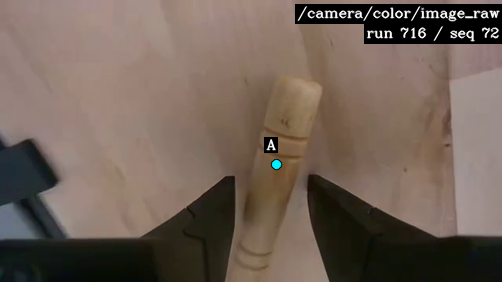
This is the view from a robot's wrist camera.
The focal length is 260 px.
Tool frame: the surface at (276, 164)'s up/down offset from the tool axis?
1.7 cm up
